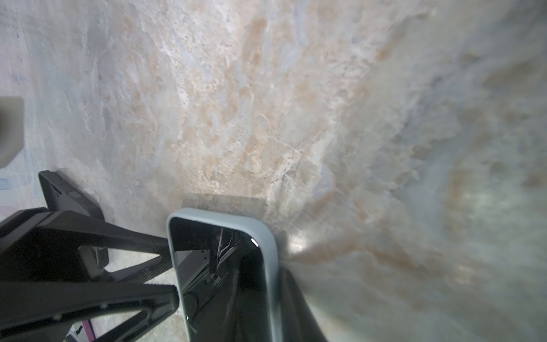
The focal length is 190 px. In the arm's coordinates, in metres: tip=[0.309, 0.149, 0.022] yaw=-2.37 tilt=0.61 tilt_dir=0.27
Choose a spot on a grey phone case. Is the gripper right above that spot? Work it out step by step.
Grey phone case: at (271, 251)
Where the gripper would land: (256, 281)
Error right in the image ≈ 0.008 m
Error up in the image ≈ 0.016 m
Image right, in the arm's axes = (cos(yaw), sin(yaw)) = (cos(-2.37), sin(-2.37)) = (-0.717, -0.697)
Image up, in the arm's axes = (-sin(yaw), cos(yaw)) = (0.697, -0.717)
Move = error right · image right + error up · image up = 0.008 · (-0.717, -0.697) + 0.016 · (0.697, -0.717) = (0.005, -0.017) m
Target = tip + move = (0.309, 0.149) + (0.005, -0.017) = (0.314, 0.132) m
Length of the move = √(0.005² + (-0.017)²) = 0.018 m
Lined up (within 0.02 m)? 0.018 < 0.02, so yes
